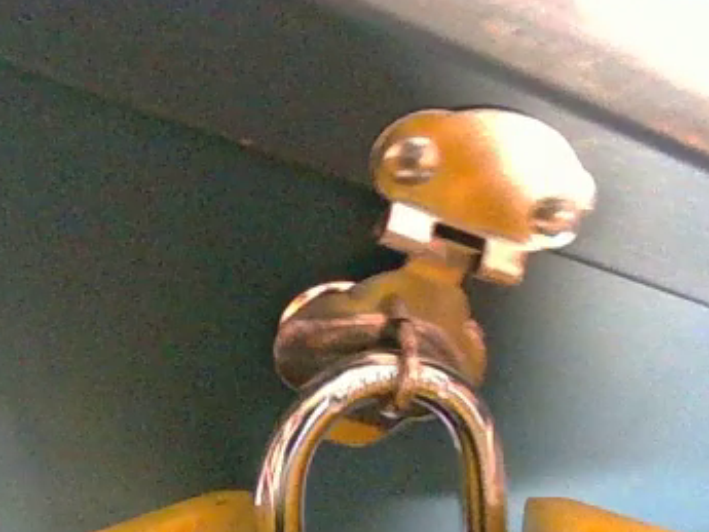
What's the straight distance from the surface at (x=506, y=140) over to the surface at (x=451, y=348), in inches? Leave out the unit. 0.8
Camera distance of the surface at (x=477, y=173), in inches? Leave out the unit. 2.8
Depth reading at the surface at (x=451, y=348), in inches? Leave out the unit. 3.2
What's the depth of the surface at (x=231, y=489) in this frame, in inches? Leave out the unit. 3.6
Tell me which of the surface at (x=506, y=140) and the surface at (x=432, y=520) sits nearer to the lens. surface at (x=506, y=140)
